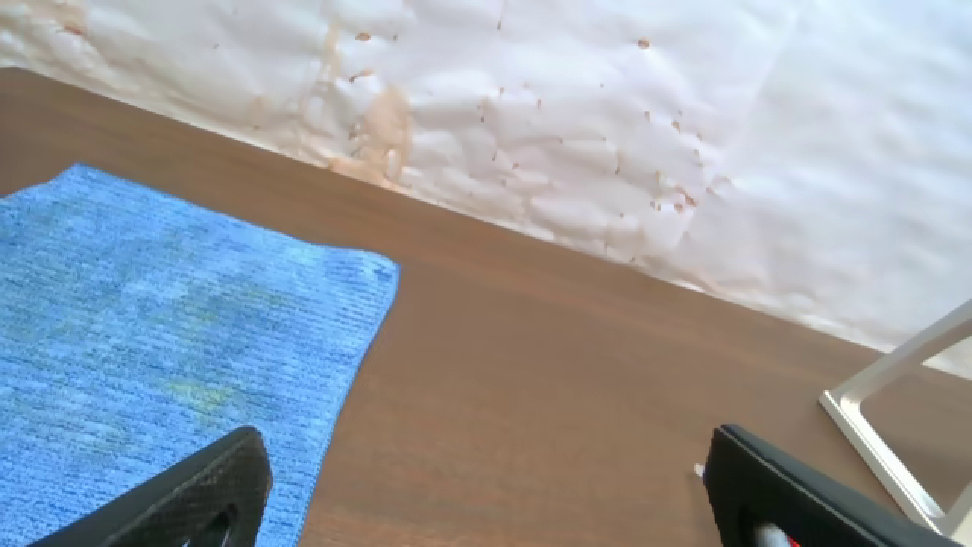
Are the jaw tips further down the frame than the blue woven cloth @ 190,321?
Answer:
Yes.
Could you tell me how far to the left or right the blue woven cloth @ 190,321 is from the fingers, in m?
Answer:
For the blue woven cloth @ 190,321: 0.200 meters left.
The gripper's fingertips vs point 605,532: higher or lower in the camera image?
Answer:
In the camera image, the gripper's fingertips appear higher than point 605,532.
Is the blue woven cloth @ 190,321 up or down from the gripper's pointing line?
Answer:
In the end effector's frame, the vertical direction toward the blue woven cloth @ 190,321 is down.
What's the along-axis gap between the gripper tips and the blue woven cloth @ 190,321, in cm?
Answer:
Roughly 19.1 centimeters.
